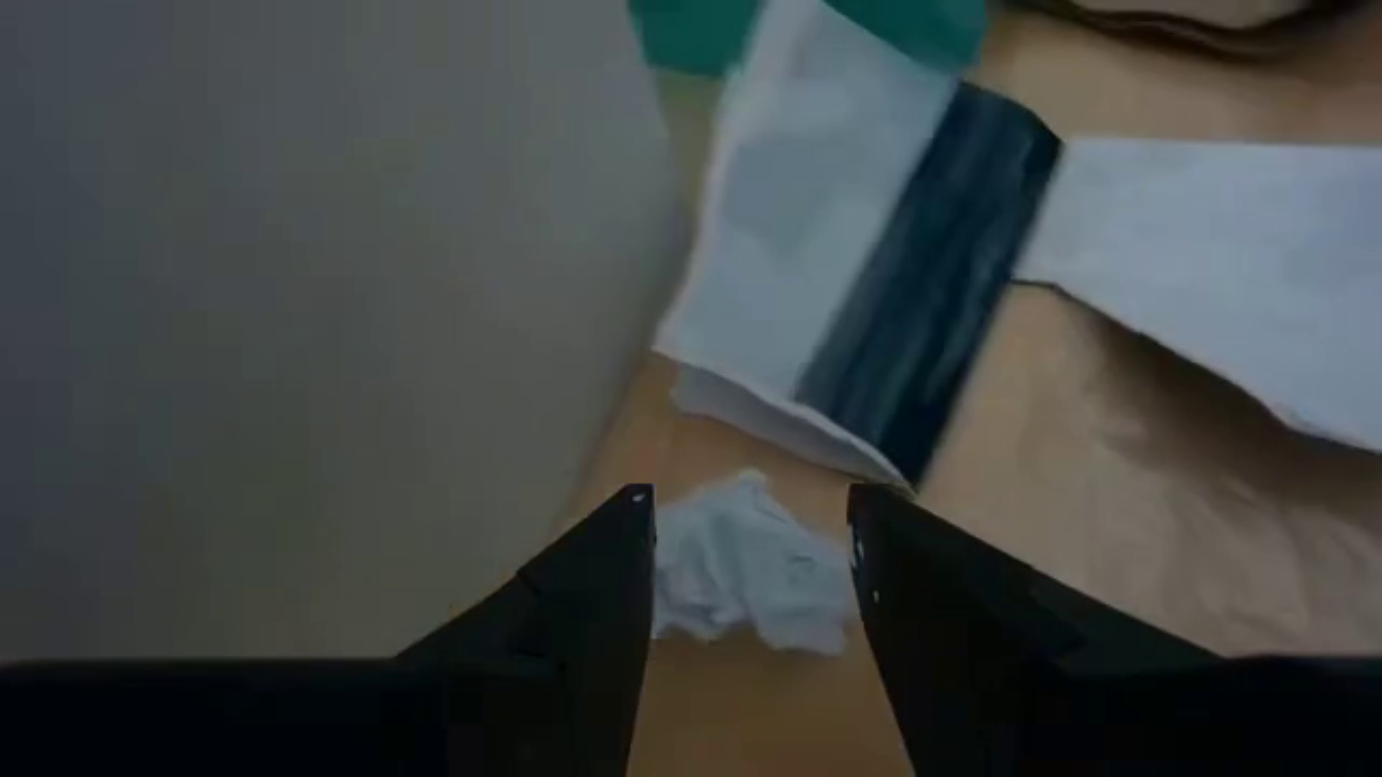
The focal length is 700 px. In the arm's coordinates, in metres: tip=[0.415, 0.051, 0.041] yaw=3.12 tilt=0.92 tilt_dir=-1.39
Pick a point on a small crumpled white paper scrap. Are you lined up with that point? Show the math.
Small crumpled white paper scrap: at (746, 583)
Going straight down, the gripper lands at: (776, 547)
Offset right in the image ≈ -0.006 m
Offset up in the image ≈ -0.006 m
Image right, in the arm's axes = (cos(yaw), sin(yaw)) = (cos(3.12), sin(3.12)) = (-1.000, 0.022)
Image up, in the arm's axes = (-sin(yaw), cos(yaw)) = (-0.022, -1.000)
Move = offset right * image right + offset up * image up = -0.006 * (-1.000, 0.022) + (-0.006) * (-0.022, -1.000) = (0.006, 0.006) m
Target = tip + move = (0.415, 0.051) + (0.006, 0.006) = (0.421, 0.057) m
Length of the move = sqrt(0.006^2 + 0.006^2) = 0.008 m
Lined up (within 0.02 m)? 0.008 < 0.02, so yes
